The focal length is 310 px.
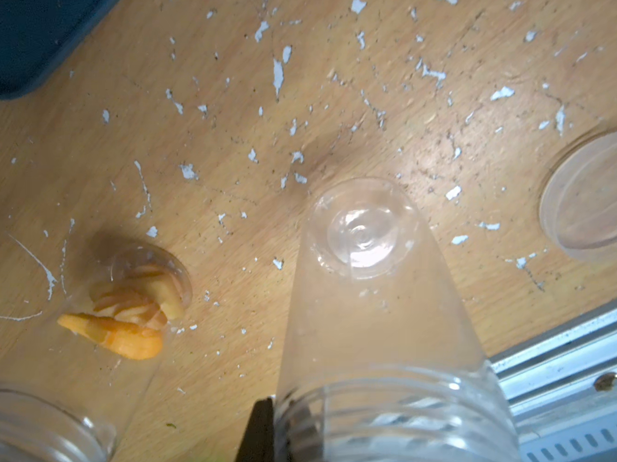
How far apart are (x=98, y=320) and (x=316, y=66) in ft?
0.582

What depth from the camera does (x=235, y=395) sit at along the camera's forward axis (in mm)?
268

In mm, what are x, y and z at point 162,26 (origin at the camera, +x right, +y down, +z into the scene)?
(-71, -92, 146)

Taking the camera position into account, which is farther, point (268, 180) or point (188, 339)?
point (188, 339)

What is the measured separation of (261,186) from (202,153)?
0.038 m

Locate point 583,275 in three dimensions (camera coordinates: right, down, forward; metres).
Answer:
(0.168, 0.026, 0.213)

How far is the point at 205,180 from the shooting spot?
0.595 ft

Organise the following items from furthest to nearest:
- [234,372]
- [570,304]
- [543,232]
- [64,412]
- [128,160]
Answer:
[234,372], [570,304], [543,232], [128,160], [64,412]

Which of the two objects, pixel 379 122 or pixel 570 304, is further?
pixel 570 304

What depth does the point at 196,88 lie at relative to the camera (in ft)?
0.521

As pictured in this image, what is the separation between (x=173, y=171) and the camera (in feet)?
0.584

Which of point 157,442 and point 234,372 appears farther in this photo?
point 157,442

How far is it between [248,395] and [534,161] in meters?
0.257

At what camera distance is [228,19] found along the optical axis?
14.7 cm

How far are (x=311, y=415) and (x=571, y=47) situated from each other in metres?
0.186

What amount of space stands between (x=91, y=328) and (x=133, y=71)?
0.133 m

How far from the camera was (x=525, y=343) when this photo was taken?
0.783 feet

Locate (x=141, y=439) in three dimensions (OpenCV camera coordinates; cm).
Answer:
(-17.2, 20.1, 30.0)

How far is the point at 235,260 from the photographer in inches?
8.12

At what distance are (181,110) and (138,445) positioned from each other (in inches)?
12.78

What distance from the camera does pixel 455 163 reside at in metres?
0.180

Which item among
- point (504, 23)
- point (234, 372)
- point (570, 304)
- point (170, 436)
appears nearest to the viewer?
point (504, 23)

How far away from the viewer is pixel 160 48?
0.150 m
